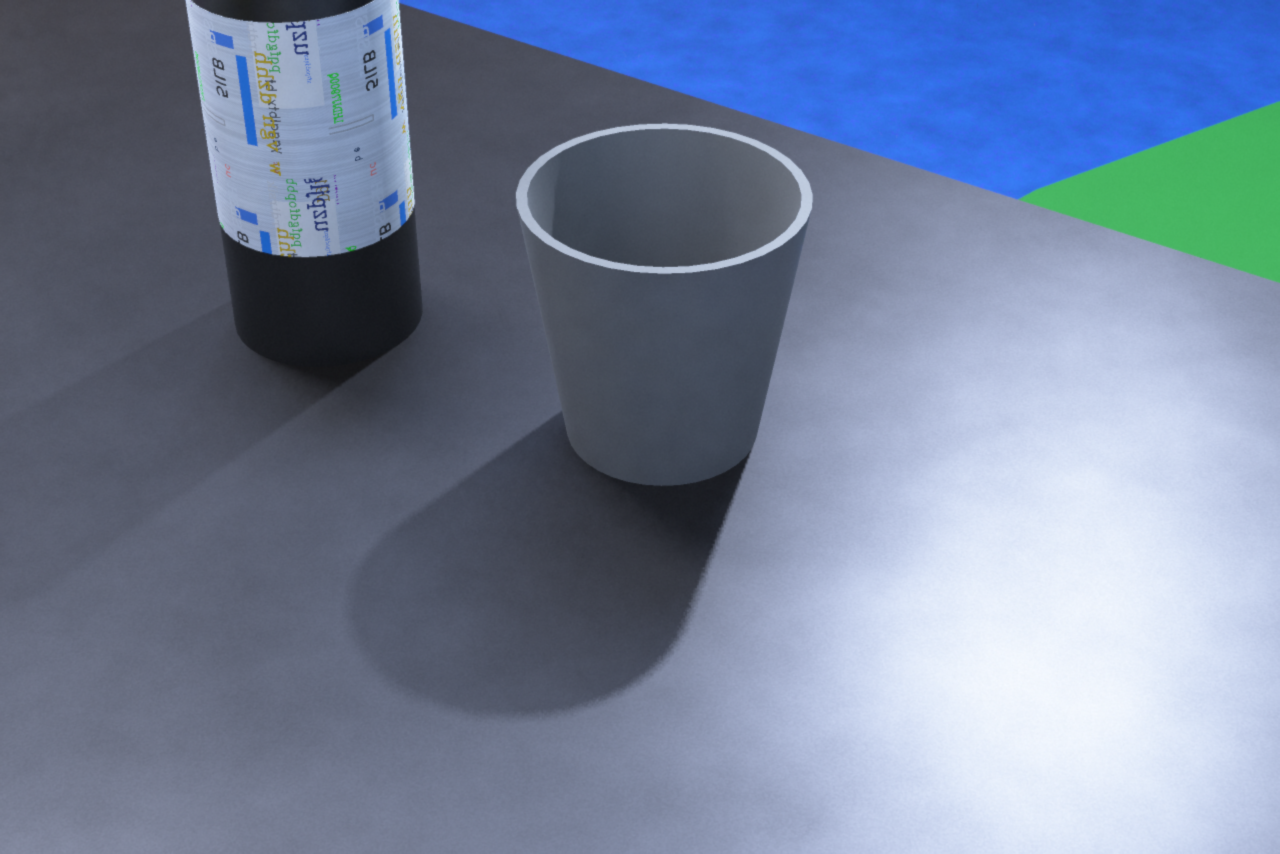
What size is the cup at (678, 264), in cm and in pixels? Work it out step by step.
True size ≈ 10.2 cm
Edge pixels: (647, 124), (724, 471)
Apparent size = √((724 − 647)² + (471 − 124)²) = 355 px
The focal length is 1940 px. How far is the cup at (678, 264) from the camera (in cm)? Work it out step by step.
Depth = focal length × true size / apparent size = 1940 × 10.2 / 355 = 55.7 cm
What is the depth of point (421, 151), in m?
0.71
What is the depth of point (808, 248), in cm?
65.5
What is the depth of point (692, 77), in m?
2.37
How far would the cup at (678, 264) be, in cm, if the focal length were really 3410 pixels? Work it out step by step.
Depth = focal length × true size / apparent size = 3410 × 10.2 / 355 = 98.0 cm
